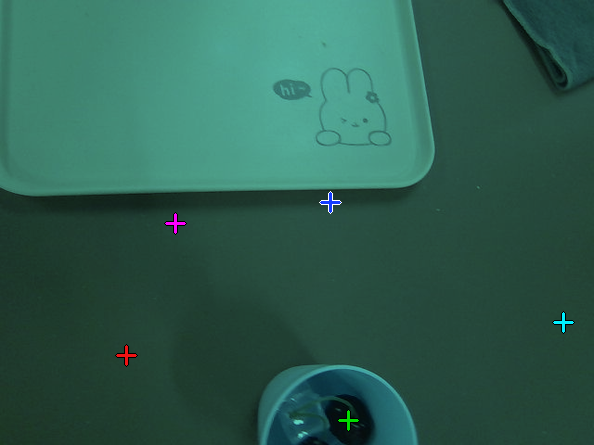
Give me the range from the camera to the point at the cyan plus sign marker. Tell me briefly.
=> Estimated at 33.7 cm.
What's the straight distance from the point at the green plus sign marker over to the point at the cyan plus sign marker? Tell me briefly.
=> ~20.1 cm
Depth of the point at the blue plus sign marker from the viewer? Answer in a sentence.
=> I'd estimate 31.4 cm.
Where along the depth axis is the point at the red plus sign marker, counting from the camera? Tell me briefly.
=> 26.4 cm from the camera.
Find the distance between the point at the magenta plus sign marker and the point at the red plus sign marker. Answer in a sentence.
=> My estimate is 8.7 cm.
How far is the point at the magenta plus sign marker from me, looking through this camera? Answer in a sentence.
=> I'd estimate 28.6 cm.
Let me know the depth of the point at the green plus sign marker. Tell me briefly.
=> Somewhere near 25.2 cm.
